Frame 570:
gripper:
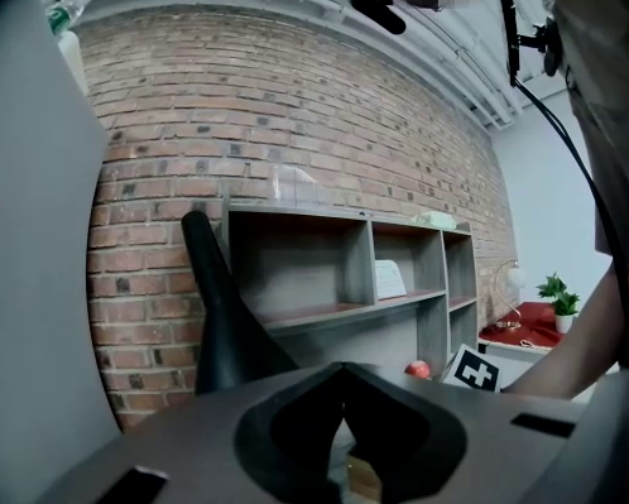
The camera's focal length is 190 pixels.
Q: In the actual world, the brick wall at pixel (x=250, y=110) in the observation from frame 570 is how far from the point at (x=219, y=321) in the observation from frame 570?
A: about 64.0 cm
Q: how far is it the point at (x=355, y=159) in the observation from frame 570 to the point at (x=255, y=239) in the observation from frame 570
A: about 45.3 cm
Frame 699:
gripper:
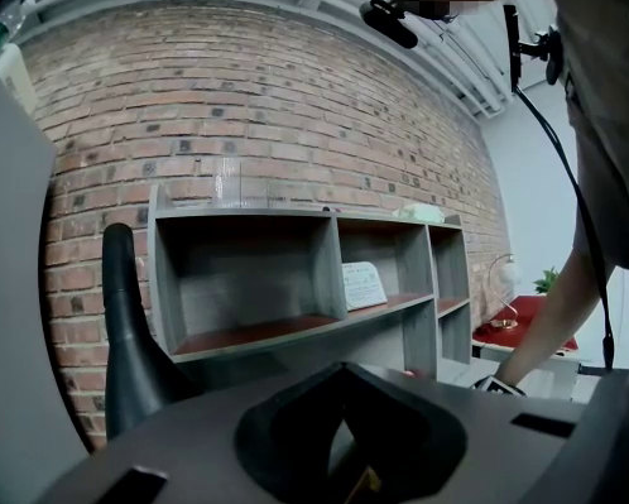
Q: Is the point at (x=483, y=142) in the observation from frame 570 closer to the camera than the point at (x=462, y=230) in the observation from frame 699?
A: no
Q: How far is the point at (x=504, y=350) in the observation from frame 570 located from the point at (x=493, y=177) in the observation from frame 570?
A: about 152.3 cm
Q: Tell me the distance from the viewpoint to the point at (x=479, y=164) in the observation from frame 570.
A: about 113.3 cm
